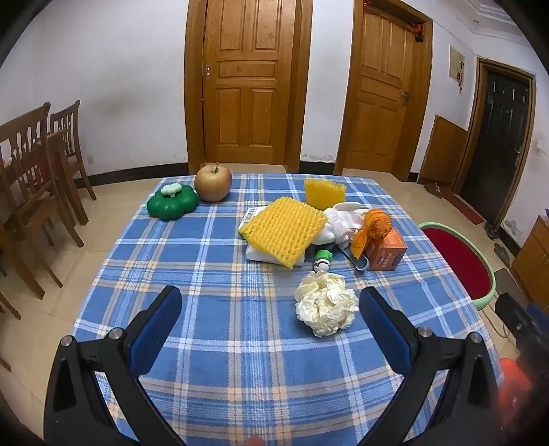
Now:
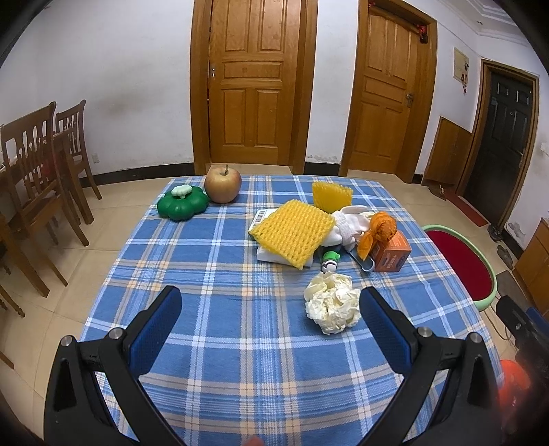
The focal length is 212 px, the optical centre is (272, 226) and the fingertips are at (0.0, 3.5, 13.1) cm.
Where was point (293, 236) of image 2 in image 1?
[283, 234]
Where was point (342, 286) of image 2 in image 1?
[334, 286]
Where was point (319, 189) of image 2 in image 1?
[312, 186]
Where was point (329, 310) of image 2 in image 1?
[321, 311]
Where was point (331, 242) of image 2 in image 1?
[323, 240]
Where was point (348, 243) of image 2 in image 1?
[341, 241]
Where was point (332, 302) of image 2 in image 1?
[324, 302]
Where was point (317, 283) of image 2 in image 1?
[308, 283]
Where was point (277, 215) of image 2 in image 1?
[267, 212]
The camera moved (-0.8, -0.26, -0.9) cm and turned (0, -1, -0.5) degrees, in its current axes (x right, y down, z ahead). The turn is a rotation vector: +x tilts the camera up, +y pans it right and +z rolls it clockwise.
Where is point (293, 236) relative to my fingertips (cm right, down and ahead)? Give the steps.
Match in image 1: (283, 234)
Lens distortion: small
Without the rotation = (283, 234) rotated by (0, 1, 0.5) degrees = (287, 234)
Shift in x = 287 - 293 = -6 px, too small to triangulate
Estimated depth ≈ 24.4 cm
Right of the camera = (x - centre x) · depth / focal length = (293 - 272) · 24.4 / 212 = 2.4 cm
Down from the camera = (y - centre y) · depth / focal length = (236 - 226) · 24.4 / 212 = 1.2 cm
Offset = (right, down, depth) - fingertips = (2.4, 1.2, 24.4) - (0.0, 3.5, 13.1) = (2.4, -2.3, 11.3) cm
Between the fingers? no
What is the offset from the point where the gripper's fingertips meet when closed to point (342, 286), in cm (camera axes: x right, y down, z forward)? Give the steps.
Match in image 1: (334, 286)
Lens distortion: small
Without the rotation = (334, 286) rotated by (0, 1, 0.5) degrees = (338, 287)
Shift in x = 338 - 342 = -4 px, too small to triangulate
Estimated depth ≈ 19.0 cm
Right of the camera ≈ 6.8 cm
Down from the camera ≈ 5.8 cm
Offset = (right, down, depth) - fingertips = (6.8, 5.8, 19.0) - (0.0, 3.5, 13.1) = (6.8, 2.3, 5.9) cm
Between the fingers? no
